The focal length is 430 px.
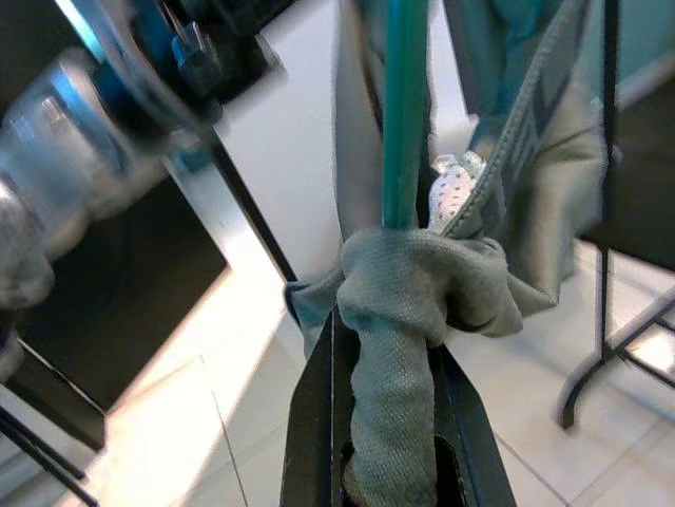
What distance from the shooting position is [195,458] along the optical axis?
114.4cm

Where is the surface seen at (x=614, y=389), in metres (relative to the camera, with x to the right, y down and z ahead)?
(0.594, 0.300, 0.902)

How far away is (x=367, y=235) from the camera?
0.234 ft

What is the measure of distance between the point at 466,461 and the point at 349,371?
0.023 m

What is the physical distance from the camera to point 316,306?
121mm

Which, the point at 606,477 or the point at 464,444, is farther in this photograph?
the point at 606,477

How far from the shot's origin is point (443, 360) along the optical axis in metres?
0.072

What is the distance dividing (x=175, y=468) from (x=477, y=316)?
1.294 metres

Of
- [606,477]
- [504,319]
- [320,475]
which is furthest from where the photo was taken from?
[606,477]

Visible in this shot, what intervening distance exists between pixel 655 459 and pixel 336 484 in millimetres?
1023

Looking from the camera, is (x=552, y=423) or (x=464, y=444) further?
(x=552, y=423)

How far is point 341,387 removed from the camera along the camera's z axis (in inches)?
2.82

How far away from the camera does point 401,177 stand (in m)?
0.070

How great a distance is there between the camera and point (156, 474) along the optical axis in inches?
45.23

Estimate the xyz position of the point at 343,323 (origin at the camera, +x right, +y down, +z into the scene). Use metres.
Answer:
(0.001, 0.014, 0.077)

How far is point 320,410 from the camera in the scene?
0.227 feet

